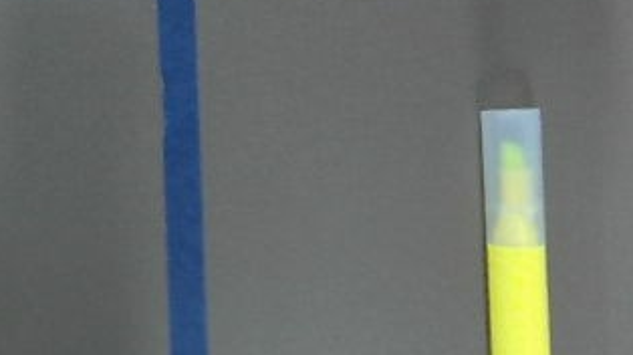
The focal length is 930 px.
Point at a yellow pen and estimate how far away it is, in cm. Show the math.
Position in the image: (511, 130)
Endpoints: (489, 347), (548, 345)
Apparent size = √((548 − 489)² + (347 − 345)²) = 59 px
True size ≈ 1.5 cm
Depth = focal length × true size ÷ apparent size = 930 × 1.5 ÷ 59 = 23.6 cm
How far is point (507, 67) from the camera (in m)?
0.251
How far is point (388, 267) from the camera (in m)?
0.252
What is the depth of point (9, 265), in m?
0.251
